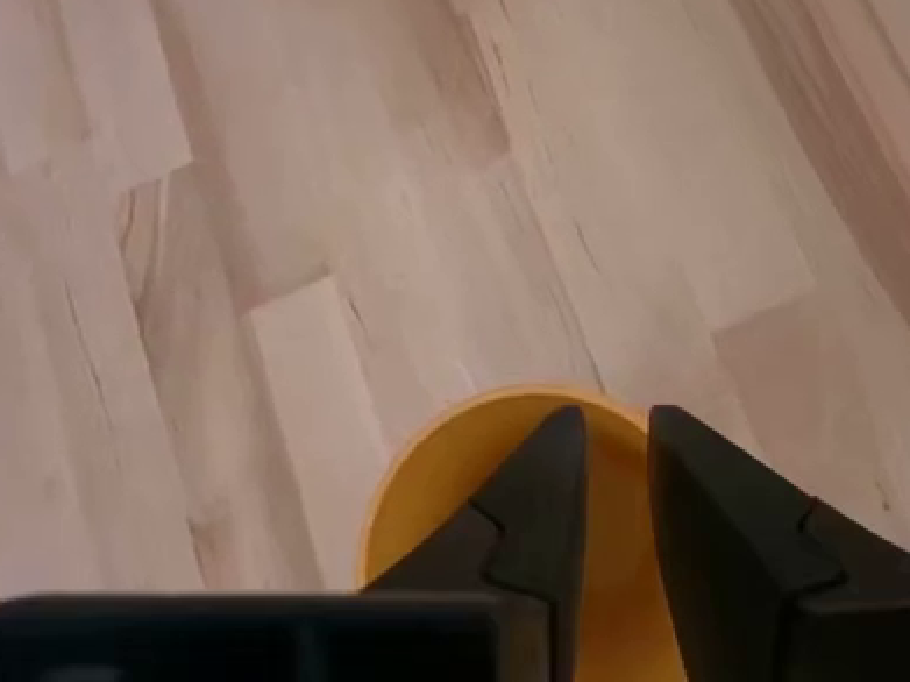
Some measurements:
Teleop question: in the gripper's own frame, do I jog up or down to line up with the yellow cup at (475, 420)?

It's down in the gripper's frame.

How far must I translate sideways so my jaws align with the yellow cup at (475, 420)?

Looks like 0.031 meters to the left.

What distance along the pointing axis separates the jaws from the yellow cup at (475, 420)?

0.073 meters more.

